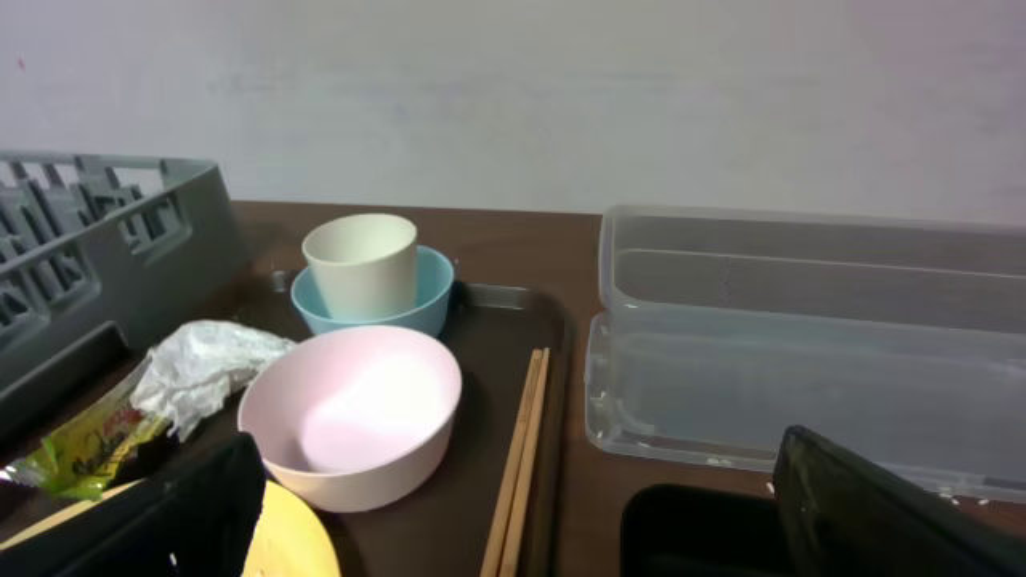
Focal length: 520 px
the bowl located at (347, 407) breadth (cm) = 11.5
